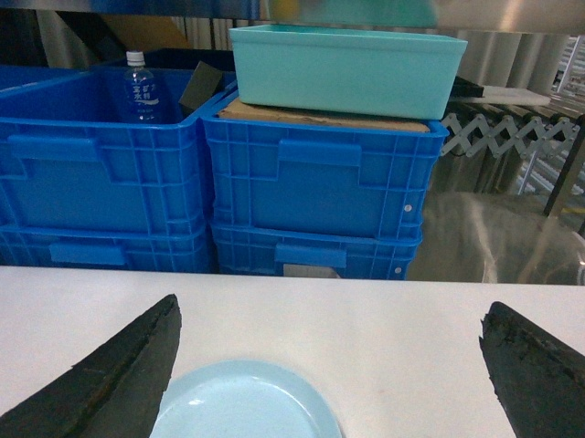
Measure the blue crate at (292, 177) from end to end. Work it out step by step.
Actual size: about 28.8 cm
Opposite edges: (214, 175), (428, 181)
Apparent size = sqrt((428 - 214)^2 + (181 - 175)^2) = 214 px
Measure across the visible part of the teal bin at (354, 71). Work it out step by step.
Actual size: about 29.6 cm
Opposite edges: (236, 63), (453, 79)
Apparent size = sqrt((453 - 236)^2 + (79 - 63)^2) = 218 px
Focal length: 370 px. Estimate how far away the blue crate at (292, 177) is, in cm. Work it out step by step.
Distance = focal length * actual size / apparent size = 370 * 28.8 / 214 = 49.8 cm
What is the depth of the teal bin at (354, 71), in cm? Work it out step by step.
Distance = focal length * actual size / apparent size = 370 * 29.6 / 218 = 50.2 cm
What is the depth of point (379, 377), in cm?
38.5
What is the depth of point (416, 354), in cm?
41.4
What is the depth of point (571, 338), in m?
0.445
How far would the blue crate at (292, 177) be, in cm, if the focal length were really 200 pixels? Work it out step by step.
Distance = focal length * actual size / apparent size = 200 * 28.8 / 214 = 26.9 cm
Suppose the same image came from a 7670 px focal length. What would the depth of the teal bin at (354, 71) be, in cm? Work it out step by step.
Distance = focal length * actual size / apparent size = 7670 * 29.6 / 218 = 1041.4 cm
